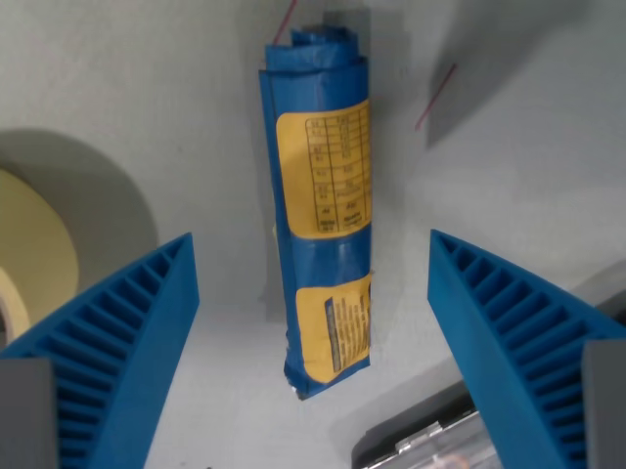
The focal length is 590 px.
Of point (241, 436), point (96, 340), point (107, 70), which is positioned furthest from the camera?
point (241, 436)

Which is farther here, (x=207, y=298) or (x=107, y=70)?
(x=207, y=298)

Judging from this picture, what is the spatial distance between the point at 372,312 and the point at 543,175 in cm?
9.5

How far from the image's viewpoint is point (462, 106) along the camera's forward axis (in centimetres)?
23.4

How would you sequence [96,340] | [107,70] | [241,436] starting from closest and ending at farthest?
1. [96,340]
2. [107,70]
3. [241,436]

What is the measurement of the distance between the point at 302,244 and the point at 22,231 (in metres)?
0.11

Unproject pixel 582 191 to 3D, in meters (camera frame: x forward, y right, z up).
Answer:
(0.250, 0.112, 0.021)

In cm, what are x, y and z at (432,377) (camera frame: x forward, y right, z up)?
(29.1, 5.7, -6.7)

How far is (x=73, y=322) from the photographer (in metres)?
0.11

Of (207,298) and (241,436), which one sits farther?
(241,436)

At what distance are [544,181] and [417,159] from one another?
5.4cm

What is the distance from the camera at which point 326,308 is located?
0.787 ft

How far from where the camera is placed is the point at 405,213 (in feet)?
0.83

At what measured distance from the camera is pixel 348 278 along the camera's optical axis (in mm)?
235

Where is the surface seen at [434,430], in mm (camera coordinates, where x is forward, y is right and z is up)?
(288, 57, -92)

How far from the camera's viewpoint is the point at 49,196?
0.820 ft

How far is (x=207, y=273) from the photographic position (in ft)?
0.87

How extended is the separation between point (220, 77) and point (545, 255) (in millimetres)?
158

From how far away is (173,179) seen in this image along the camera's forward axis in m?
0.25

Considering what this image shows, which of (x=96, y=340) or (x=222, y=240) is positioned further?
(x=222, y=240)

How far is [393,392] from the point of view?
0.968ft

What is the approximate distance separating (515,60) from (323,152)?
84 mm

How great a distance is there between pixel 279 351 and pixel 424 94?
0.448 feet
